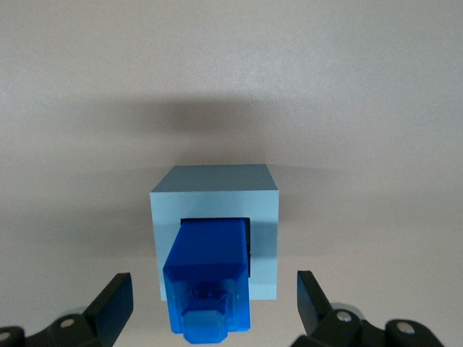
Measured from the fingertips, the small bright blue plastic block near 205,270 is 1.0 cm away.
